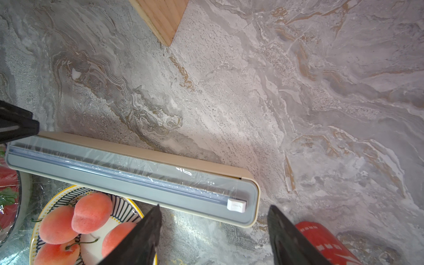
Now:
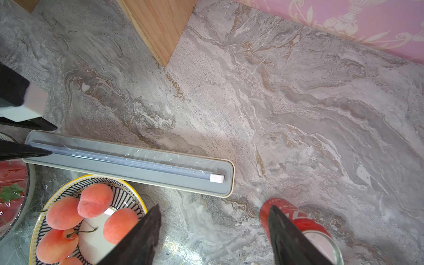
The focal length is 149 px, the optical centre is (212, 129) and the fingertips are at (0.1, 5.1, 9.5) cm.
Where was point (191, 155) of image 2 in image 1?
[202, 170]
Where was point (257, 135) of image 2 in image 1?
[287, 139]
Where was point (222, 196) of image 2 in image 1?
[243, 225]
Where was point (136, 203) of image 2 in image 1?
[138, 215]
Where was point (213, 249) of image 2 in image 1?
out of view
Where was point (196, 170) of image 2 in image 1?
[209, 191]
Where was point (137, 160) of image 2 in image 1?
[135, 175]
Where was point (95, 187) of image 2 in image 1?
[91, 199]
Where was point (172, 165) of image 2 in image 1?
[178, 183]
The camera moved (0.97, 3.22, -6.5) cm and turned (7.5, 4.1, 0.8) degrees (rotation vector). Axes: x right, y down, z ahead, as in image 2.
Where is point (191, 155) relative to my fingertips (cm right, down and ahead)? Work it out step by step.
Match in image 1: (202, 170)
Lens distortion: small
With the camera's turn undone = (202, 170) rotated by (-7.5, -4.1, -0.8) degrees = (191, 193)
Parallax in y = 193 - 155 = 38 px
Pixels from centre = 193 - 129 = 64 px
Depth = (focal length * move down - pixels from centre * move ahead) / parallax = (149 * 3.22 - 64 * (-6.5)) / 38 = (479.78 - (-416)) / 38 = 895.78 / 38 = 23.6 cm
Right of the camera ~ -3.3 cm
Down from the camera ~ 3.8 cm
Offset = (right, down, depth) - fingertips = (-3.3, 3.8, 23.6) - (0.1, 5.1, 9.5) = (-3.4, -1.3, 14.1) cm
Between the fingers? no
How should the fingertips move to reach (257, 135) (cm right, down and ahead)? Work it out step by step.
Match in image 1: (287, 139)
Lens distortion: small
With the camera's turn undone = (287, 139) rotated by (-7.5, -4.1, -0.8) degrees = (275, 157)
Parallax in y = 157 - 135 = 22 px
Pixels from centre = 157 - 129 = 28 px
Depth = (focal length * move down - pixels from centre * move ahead) / parallax = (149 * 3.22 - 28 * (-6.5)) / 22 = (479.78 - (-182)) / 22 = 661.78 / 22 = 30.1 cm
Right of the camera ~ 9.1 cm
Down from the camera ~ 1.0 cm
Offset = (right, down, depth) - fingertips = (9.1, 1.0, 30.1) - (0.1, 5.1, 9.5) = (9.0, -4.1, 20.6) cm
Between the fingers? no
